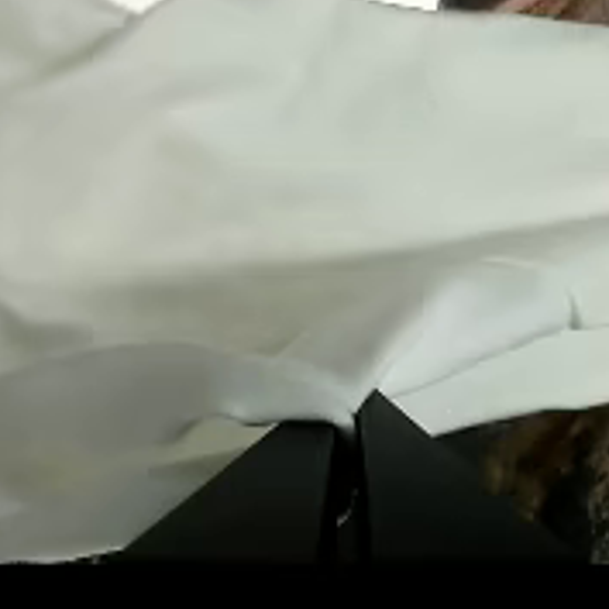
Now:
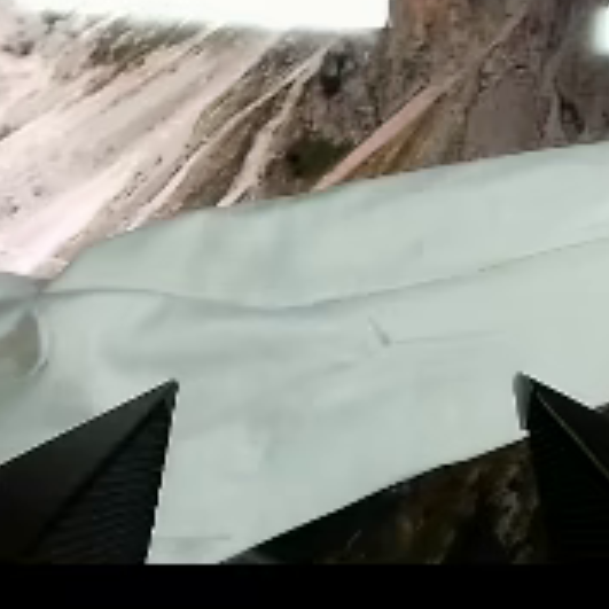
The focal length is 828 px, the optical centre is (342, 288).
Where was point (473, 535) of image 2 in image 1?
[562, 500]
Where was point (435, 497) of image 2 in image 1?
[532, 444]
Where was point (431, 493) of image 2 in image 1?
[529, 438]
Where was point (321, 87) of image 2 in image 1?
out of view
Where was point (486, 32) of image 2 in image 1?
out of view
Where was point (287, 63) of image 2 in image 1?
out of view
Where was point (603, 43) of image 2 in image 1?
out of view
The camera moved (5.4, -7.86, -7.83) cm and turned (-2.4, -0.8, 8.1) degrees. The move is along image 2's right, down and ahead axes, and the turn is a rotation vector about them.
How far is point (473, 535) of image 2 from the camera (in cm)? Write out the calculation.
Same point in image 1: (562, 500)
Lens distortion: small
Corrected for the turn = (562, 500) rotated by (2.4, 0.8, -8.1) degrees = (598, 431)
Parallax in x = 598 - 473 = 125 px
Pixels from centre = 598 - 342 = 256 px
Depth = (focal length * move right - pixels from centre * move ahead) / parallax = (828 * 5.4 - 256 * (-7.83)) / 125 = (4471.2 - (-2004.48)) / 125 = 6475.68 / 125 = 51.8 cm
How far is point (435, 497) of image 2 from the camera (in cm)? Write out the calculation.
Same point in image 1: (532, 444)
Lens distortion: small
Corrected for the turn = (532, 444) rotated by (2.4, 0.8, -8.1) degrees = (561, 380)
Parallax in x = 561 - 435 = 126 px
Pixels from centre = 561 - 342 = 219 px
Depth = (focal length * move right - pixels from centre * move ahead) / parallax = (828 * 5.4 - 219 * (-7.83)) / 126 = (4471.2 - (-1714.77)) / 126 = 6185.97 / 126 = 49.1 cm
